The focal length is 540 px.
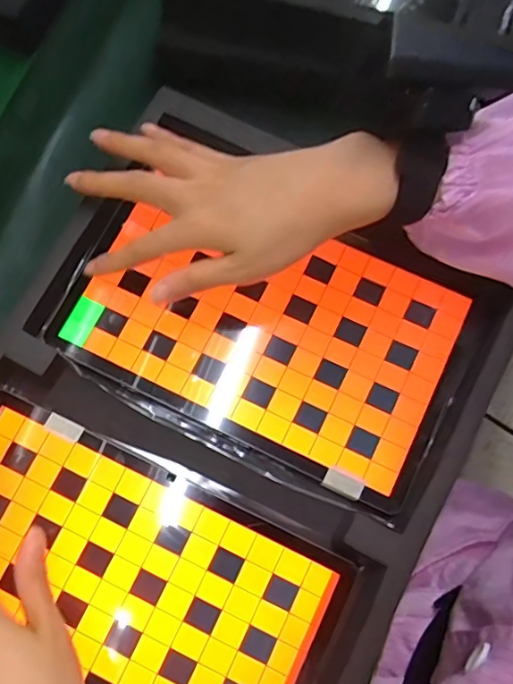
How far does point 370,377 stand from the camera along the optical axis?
1.192ft

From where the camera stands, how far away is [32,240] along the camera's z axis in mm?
381

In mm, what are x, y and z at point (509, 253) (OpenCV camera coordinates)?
(143, -47, 344)

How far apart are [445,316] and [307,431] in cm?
12.3

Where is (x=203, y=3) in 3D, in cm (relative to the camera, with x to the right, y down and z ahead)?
(-3.9, -22.5, 40.3)

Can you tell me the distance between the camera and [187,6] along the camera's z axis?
0.405 meters

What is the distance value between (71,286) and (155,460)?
131mm

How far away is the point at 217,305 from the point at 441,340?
149 mm

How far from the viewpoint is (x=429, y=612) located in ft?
1.327

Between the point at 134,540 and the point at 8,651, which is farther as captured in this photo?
the point at 134,540

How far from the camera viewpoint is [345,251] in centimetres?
39.4

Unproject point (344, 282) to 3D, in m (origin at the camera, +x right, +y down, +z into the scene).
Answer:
(0.057, -0.038, 0.388)

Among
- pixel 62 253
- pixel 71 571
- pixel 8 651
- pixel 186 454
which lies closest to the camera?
pixel 8 651

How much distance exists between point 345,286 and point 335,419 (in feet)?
0.308

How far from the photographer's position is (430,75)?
0.292 metres

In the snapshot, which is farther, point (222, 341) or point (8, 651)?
point (222, 341)

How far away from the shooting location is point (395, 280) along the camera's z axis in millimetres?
392

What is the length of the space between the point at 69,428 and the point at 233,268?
0.141 meters

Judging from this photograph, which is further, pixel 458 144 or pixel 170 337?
pixel 170 337

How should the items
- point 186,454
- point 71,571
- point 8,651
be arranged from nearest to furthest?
point 8,651
point 71,571
point 186,454

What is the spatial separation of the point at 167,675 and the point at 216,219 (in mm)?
264

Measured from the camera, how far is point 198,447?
338 millimetres

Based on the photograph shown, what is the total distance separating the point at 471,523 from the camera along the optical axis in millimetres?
500
